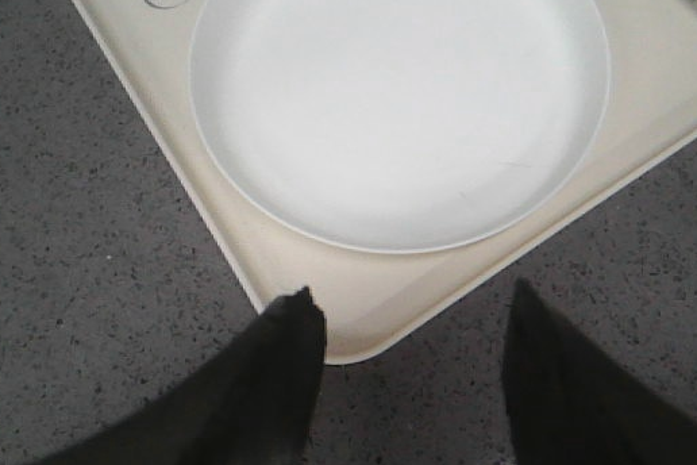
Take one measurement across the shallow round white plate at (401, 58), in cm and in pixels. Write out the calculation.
True size ≈ 18.4 cm
Edge pixels: (191, 75), (608, 75)
Apparent size = 608 - 191 = 417 px
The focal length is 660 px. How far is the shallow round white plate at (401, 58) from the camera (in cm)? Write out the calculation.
Depth = focal length × true size / apparent size = 660 × 18.4 / 417 = 29.1 cm
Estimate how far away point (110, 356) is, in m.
0.262
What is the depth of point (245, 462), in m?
0.086
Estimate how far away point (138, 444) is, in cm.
7.2
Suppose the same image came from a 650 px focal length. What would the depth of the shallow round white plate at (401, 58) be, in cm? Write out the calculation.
Depth = focal length × true size / apparent size = 650 × 18.4 / 417 = 28.7 cm
